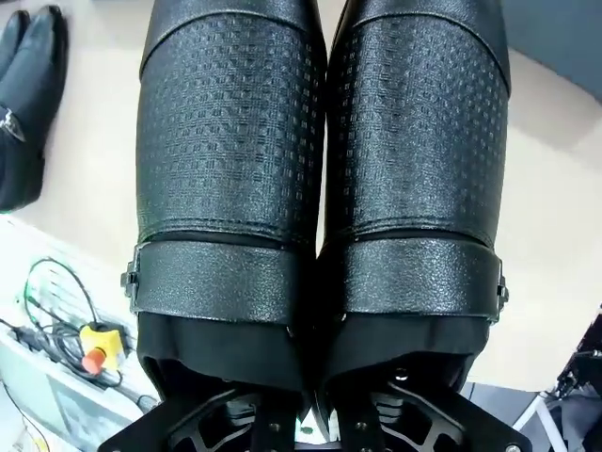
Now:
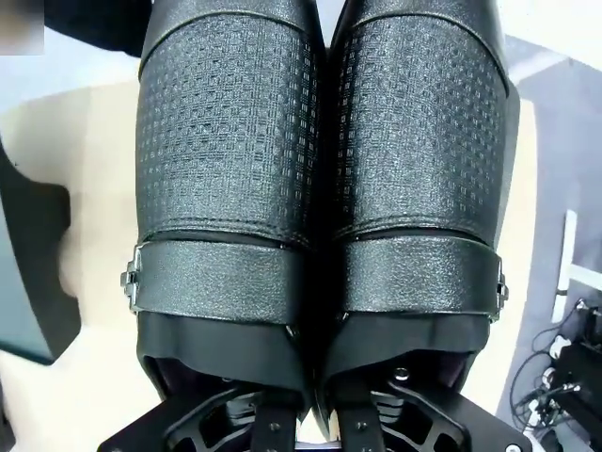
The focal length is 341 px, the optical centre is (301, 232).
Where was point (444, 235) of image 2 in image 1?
moved
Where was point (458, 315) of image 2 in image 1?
moved
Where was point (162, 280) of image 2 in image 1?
moved
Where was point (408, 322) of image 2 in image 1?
moved
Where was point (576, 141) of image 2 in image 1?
out of view
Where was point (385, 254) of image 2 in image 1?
moved
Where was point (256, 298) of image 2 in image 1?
moved
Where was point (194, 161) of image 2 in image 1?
moved
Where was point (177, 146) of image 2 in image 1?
moved
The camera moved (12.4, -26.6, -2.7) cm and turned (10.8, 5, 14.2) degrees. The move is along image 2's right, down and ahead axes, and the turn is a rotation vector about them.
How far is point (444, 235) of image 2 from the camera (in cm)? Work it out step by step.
In image 1: it moved, so can't triangulate
Depth: about 9.3 cm
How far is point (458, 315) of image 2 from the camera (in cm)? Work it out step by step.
In image 1: it moved, so can't triangulate
Depth: about 8.9 cm
